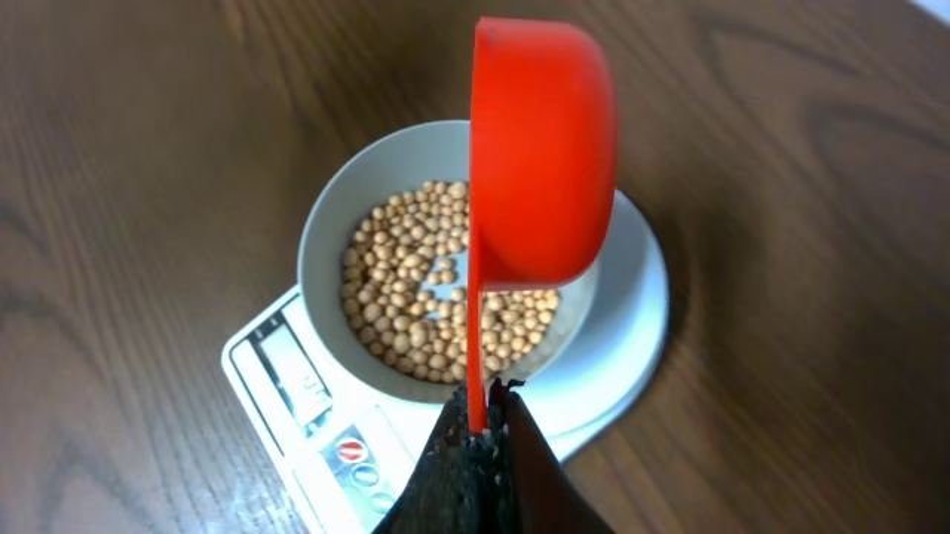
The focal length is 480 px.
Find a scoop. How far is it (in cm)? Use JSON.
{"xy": [542, 163], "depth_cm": 8.9}
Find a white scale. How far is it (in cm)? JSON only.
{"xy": [345, 435], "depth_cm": 23.6}
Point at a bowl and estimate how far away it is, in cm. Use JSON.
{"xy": [420, 155], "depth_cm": 21.9}
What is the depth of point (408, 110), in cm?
31.4
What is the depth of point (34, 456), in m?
0.269
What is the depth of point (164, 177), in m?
0.320
